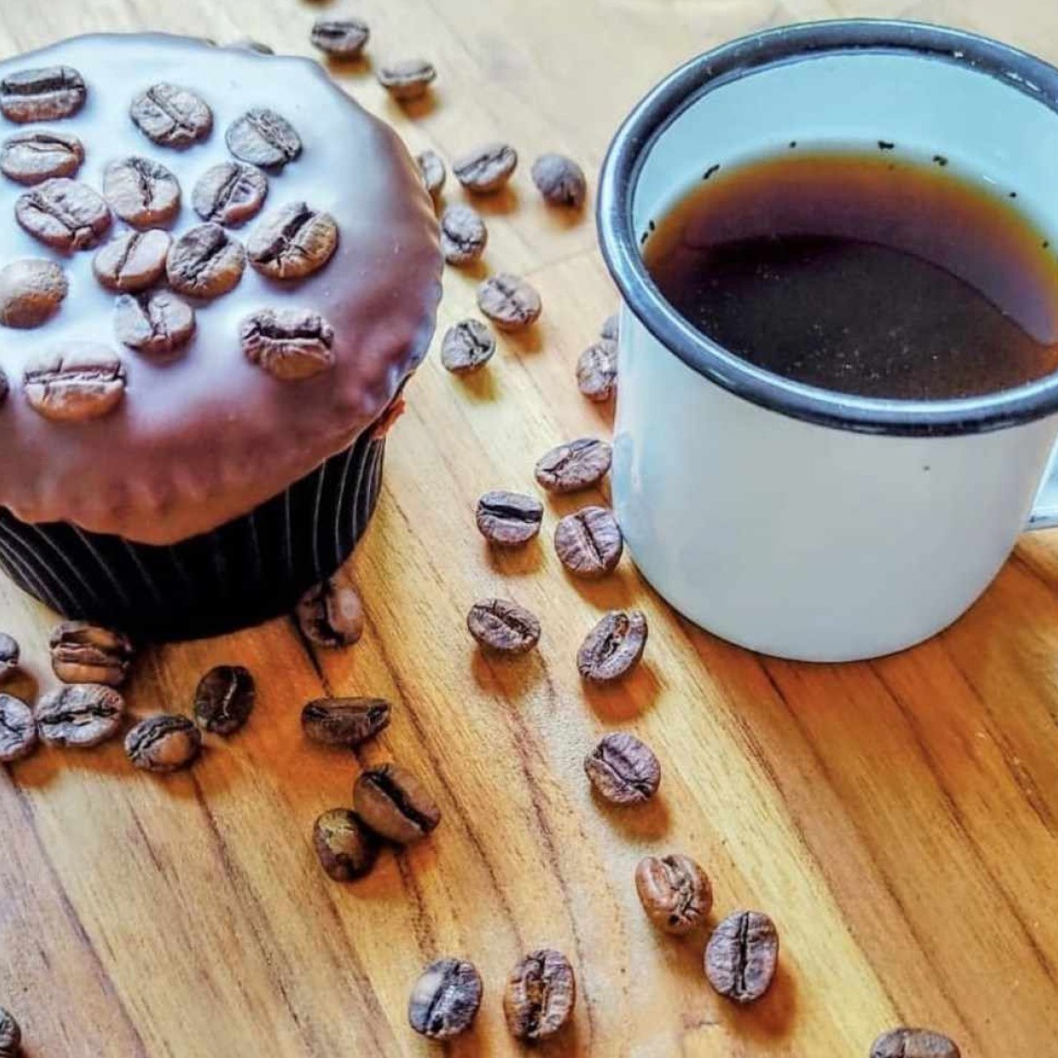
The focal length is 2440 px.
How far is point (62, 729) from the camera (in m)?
0.30
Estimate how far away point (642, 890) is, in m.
0.29
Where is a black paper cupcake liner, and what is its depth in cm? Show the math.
Position in the image: (202, 563)
Edges: (19, 587), (369, 519)
Size in the image = √((369 − 19)² + (587 − 519)²) = 357 px
Real size ≈ 4.5 cm
Distance from the camera = focal length × real size ÷ size in the image = 2440 × 4.5 ÷ 357 = 30.8 cm
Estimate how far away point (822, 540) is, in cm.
28.3
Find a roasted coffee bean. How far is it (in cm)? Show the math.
Position in the image: (63, 214)
Edges: (16, 202), (111, 225)
Size in the image = √((111 − 16)² + (225 − 202)²) = 98 px
Real size ≈ 1.2 cm
Distance from the camera = focal length × real size ÷ size in the image = 2440 × 1.2 ÷ 98 = 29.9 cm
